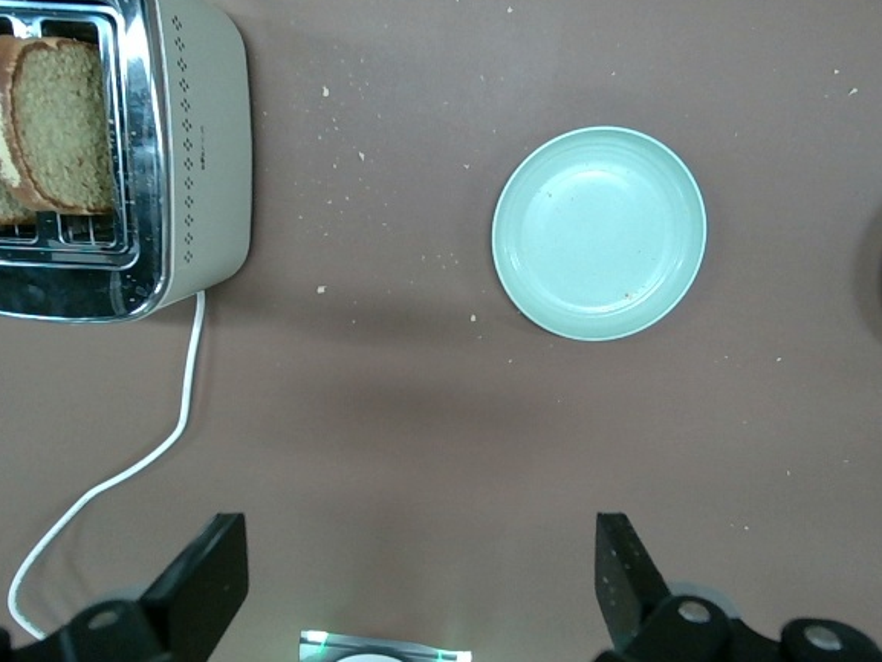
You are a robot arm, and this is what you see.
Aligning the TCP with the bread slice located at x=46, y=120 requires a shift to the left.
Aligning the TCP with the toaster requires a shift to the left.
Along the tool axis, the toaster sits beyond the tool tip by 9.8 in.
Only counting the approach direction, the bread slice located at x=46, y=120 is forward of the fingertip plane by 7.9 in.
In the end effector frame, the vertical misalignment between the approach axis and the bread slice located at x=46, y=120 is 6.0 in up.
